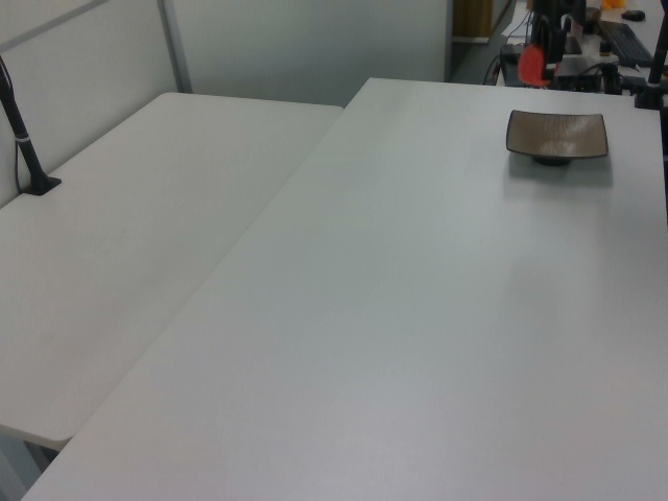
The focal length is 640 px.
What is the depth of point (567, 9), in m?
1.168
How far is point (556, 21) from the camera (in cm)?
117.5
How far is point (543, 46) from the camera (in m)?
1.206
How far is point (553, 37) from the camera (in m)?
1.163
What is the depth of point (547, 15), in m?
1.173
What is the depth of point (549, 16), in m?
1.172
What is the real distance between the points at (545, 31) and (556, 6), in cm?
5.3
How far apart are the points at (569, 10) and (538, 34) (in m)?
0.084
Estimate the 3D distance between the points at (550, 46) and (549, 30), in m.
0.034
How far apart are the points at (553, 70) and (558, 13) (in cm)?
10.6
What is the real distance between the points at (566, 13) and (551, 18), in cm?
2.7
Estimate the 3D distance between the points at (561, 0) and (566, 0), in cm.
1.0
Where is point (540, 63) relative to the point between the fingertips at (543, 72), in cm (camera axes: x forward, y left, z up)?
2.3, -0.1, 2.6
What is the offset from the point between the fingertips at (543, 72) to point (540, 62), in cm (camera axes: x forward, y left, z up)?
2.2, -0.1, 2.7
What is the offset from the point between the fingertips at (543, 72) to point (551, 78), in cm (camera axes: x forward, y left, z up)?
-3.4, -0.5, -2.2
